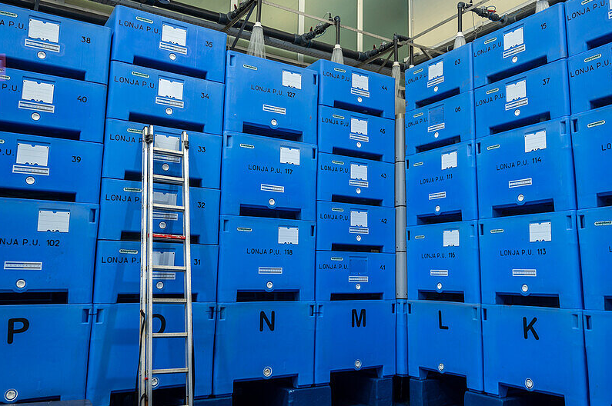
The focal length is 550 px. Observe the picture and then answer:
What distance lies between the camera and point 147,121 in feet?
14.1

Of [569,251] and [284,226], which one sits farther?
[284,226]

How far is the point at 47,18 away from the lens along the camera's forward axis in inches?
158

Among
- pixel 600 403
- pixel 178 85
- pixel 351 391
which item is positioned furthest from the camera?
pixel 351 391

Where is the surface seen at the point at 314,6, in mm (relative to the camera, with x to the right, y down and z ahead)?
(109, -2495, 6876)

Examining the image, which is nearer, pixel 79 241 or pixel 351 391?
pixel 79 241

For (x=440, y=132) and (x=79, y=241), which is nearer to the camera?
(x=79, y=241)

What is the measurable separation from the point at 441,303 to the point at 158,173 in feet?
8.58

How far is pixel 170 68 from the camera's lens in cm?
447

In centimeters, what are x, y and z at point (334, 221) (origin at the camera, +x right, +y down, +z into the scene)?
(26, 16, 501)

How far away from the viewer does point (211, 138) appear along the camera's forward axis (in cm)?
449

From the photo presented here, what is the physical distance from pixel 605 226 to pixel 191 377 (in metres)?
2.86

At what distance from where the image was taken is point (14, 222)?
12.2 ft

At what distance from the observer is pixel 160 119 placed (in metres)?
4.35

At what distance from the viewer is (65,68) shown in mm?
4052

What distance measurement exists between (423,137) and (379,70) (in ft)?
7.06

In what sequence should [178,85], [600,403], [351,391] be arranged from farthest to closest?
[351,391] → [178,85] → [600,403]

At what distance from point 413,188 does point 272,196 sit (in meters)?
1.46

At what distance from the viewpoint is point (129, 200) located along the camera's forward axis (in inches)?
162

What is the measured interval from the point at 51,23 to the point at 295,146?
2.07 m

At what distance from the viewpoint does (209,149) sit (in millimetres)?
4461

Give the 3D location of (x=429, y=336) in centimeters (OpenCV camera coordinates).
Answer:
(111, 119, 491)

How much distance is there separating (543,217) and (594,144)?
2.16ft
